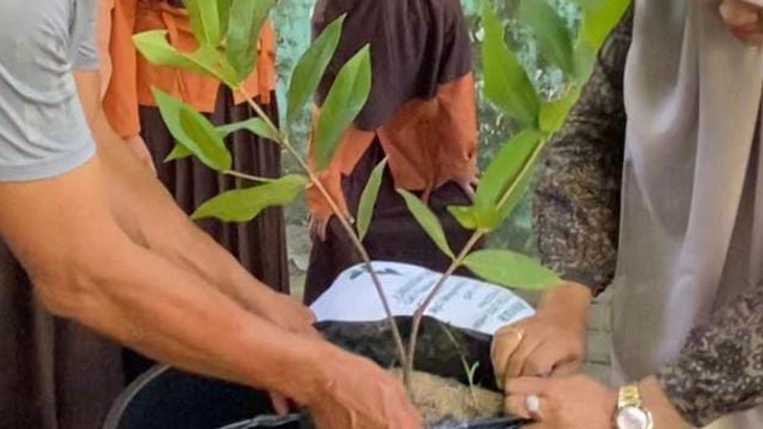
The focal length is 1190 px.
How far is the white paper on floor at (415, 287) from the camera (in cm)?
133.2
